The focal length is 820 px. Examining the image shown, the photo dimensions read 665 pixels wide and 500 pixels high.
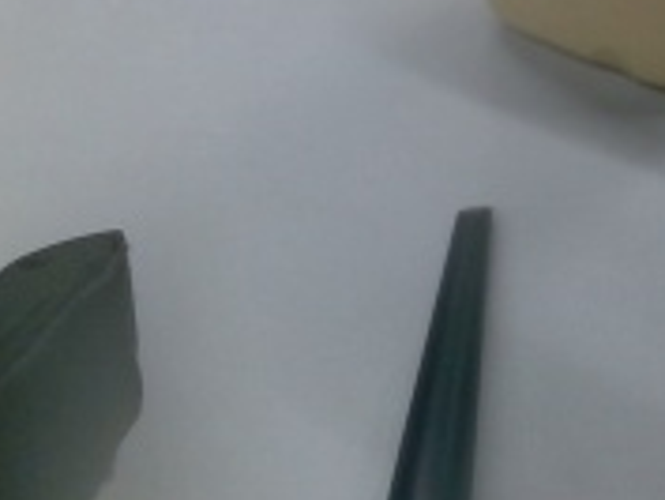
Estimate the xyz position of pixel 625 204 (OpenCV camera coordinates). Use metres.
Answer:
(0.077, -0.012, 0.205)

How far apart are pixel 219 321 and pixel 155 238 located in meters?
0.035

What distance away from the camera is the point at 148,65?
10.76 inches

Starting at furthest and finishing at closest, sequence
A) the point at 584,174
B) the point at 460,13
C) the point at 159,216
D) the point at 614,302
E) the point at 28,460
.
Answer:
the point at 460,13, the point at 159,216, the point at 584,174, the point at 614,302, the point at 28,460

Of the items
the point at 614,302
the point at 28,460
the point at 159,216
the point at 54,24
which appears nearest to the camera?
the point at 28,460

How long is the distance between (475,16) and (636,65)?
0.196 feet

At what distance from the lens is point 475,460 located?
17.8 centimetres

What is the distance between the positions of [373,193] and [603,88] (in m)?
0.074

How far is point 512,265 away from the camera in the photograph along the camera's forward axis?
203 mm

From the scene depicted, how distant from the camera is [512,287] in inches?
7.84

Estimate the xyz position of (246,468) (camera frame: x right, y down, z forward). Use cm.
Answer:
(-1.8, 4.9, 18.9)

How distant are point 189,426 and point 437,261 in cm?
7.2

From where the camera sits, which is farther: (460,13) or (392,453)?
(460,13)

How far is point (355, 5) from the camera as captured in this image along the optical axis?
270mm

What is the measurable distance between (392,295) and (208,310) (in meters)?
0.047

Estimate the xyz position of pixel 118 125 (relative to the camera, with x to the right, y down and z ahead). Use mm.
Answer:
(-65, -39, 259)

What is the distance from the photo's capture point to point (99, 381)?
3.31 inches

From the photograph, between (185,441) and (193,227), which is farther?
(193,227)

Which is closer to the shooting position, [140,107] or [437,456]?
[437,456]

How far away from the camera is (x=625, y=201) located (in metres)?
0.206

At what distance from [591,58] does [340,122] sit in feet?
0.249

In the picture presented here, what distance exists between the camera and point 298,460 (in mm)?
187

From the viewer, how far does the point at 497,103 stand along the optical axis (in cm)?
23.3
